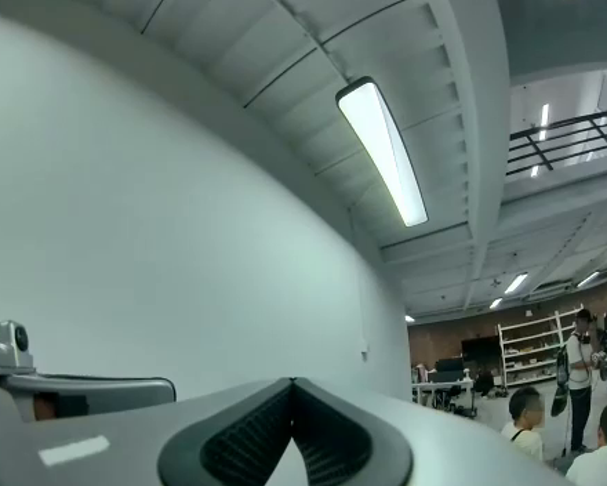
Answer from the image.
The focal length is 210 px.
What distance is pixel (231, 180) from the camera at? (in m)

About 0.923 m.

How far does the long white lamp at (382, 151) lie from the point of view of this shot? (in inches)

About 41.5 in.

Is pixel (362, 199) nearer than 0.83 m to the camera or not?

Nope.

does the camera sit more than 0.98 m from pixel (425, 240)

Yep.

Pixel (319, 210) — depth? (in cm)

About 152.0 cm.

